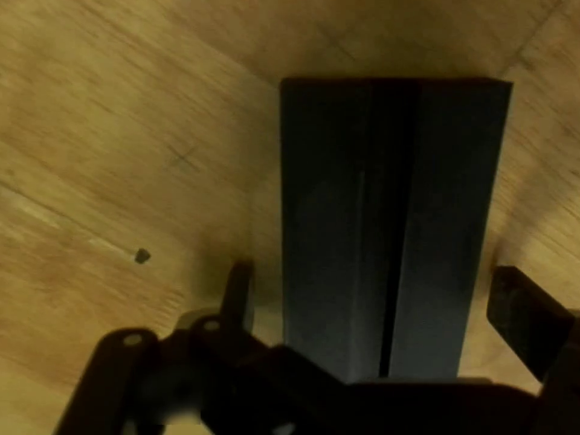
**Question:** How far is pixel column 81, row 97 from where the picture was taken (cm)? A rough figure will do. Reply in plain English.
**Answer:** It's roughly 14cm from the lens.

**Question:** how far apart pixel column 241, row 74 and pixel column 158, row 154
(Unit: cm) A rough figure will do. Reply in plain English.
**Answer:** Roughly 4cm in a straight line.

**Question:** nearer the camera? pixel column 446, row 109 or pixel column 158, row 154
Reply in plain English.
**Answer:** The nearer one is pixel column 446, row 109.

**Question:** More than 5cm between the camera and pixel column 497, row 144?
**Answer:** Yes

